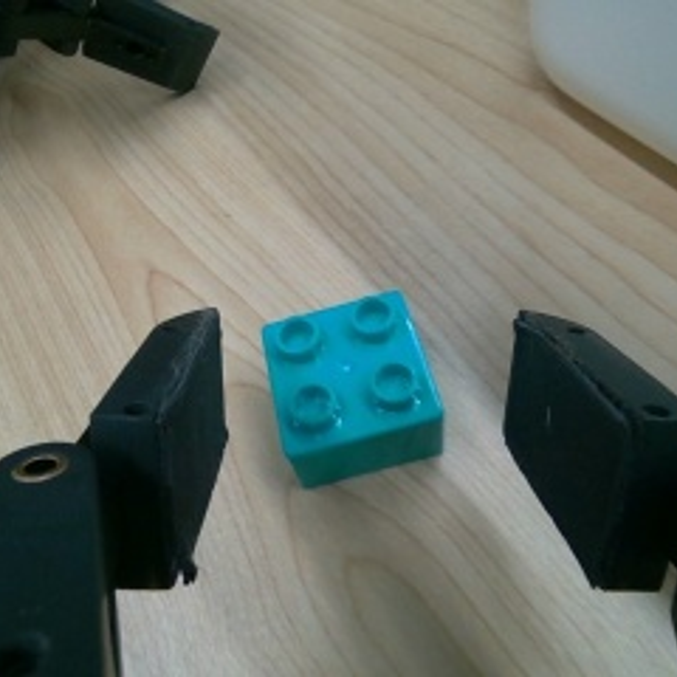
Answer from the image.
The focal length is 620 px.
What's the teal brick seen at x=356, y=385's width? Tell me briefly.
Around 0.031 meters across.
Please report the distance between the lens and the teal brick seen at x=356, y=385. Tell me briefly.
Around 0.122 meters.
